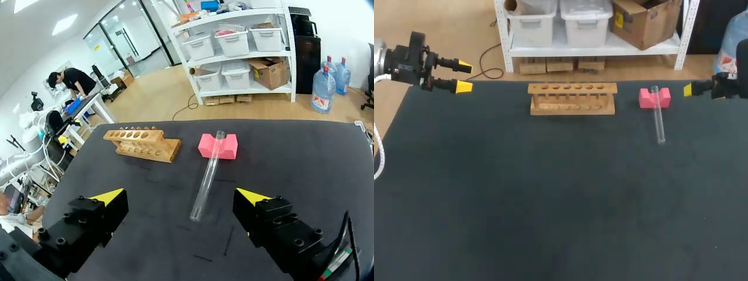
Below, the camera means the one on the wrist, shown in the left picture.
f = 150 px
the surface at x=143, y=256 range from camera	23 cm.
the surface at x=143, y=256 → the surface at x=176, y=12 length	205 cm.
measured depth of the pink block at x=229, y=147	29 cm.
the surface at x=190, y=93 → the surface at x=220, y=71 length	76 cm.
